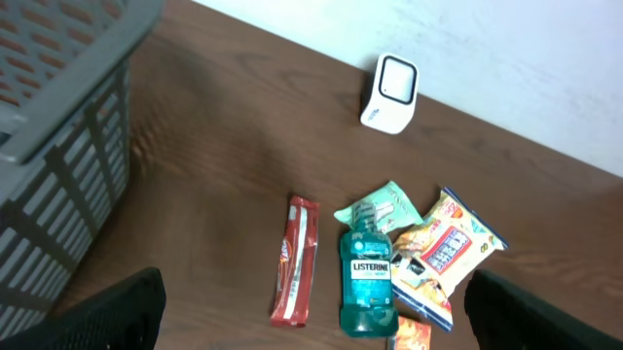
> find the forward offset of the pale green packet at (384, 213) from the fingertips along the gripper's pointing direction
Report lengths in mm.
338 millimeters
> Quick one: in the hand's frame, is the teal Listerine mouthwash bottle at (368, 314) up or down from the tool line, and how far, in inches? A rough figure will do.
down by 10 inches
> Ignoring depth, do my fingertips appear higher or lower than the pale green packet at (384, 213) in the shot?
lower
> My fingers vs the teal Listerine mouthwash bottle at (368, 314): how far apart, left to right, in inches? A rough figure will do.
right by 3 inches
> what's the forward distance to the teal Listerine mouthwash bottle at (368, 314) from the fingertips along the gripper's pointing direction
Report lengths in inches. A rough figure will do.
8 inches
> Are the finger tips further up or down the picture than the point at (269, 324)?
up
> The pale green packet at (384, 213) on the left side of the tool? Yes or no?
no
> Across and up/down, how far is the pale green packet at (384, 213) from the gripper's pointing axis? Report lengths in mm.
right by 107 millimeters / down by 193 millimeters
